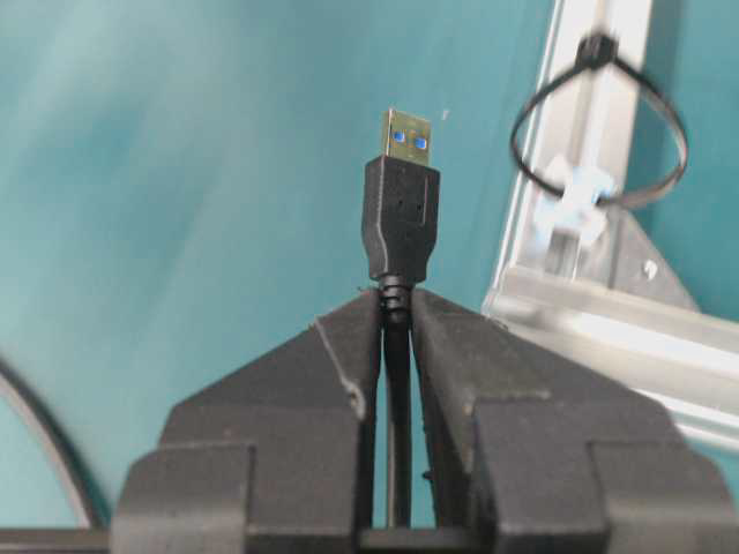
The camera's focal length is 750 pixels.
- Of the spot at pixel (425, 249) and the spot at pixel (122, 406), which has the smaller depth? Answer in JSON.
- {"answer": "spot at pixel (425, 249)"}
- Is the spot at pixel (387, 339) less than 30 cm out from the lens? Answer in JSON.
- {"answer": true}
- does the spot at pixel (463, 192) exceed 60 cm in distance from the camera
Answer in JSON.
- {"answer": false}
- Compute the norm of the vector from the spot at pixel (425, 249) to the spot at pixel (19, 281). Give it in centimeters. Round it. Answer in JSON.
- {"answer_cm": 14}
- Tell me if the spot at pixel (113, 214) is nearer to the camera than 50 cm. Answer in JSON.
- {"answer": true}
